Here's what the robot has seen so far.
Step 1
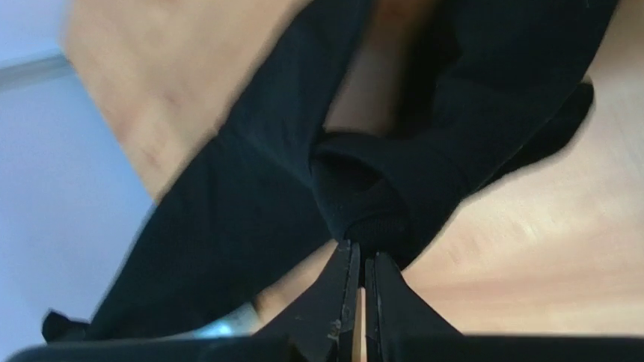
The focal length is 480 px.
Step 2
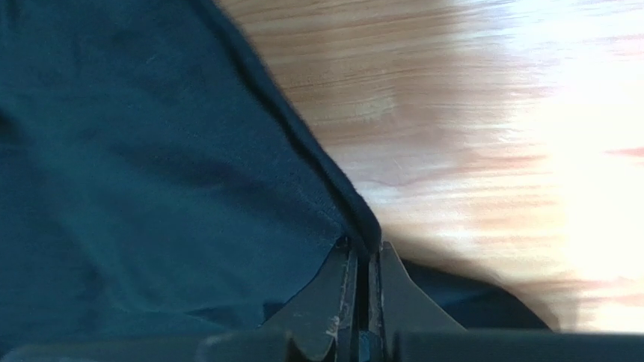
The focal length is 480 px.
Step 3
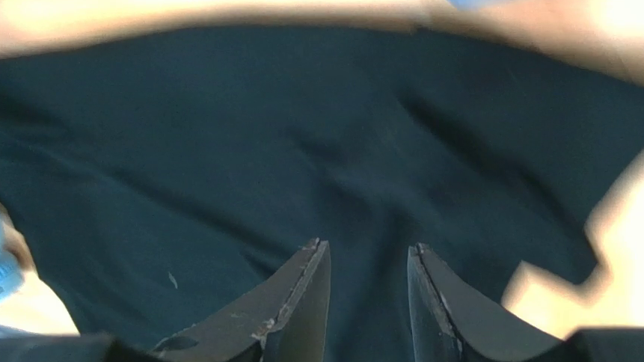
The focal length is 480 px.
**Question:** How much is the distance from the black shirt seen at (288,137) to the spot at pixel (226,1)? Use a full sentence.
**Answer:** The real-world distance between the black shirt seen at (288,137) and the spot at pixel (226,1) is approximately 9.8 cm.

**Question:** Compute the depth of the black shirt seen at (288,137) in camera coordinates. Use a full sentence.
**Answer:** The camera is separated from the black shirt seen at (288,137) by 34.8 cm.

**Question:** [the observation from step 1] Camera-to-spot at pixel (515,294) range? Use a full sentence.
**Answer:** Seen from the camera, the spot at pixel (515,294) lies at a depth of 37.9 cm.

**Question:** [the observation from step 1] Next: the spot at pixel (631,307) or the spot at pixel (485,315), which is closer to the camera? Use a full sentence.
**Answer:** Comparing the spot at pixel (631,307) with the spot at pixel (485,315), the nearer to the camera is the spot at pixel (631,307).

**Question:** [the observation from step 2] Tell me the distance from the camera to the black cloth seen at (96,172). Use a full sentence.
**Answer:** Measured from the camera, the black cloth seen at (96,172) is 27.0 cm away.

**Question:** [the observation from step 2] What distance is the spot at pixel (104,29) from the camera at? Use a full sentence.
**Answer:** Seen from the camera, the spot at pixel (104,29) lies at a depth of 21.2 cm.

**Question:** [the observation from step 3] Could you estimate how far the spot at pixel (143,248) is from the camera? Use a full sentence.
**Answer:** The estimated depth of the spot at pixel (143,248) from the camera is 50.3 cm.

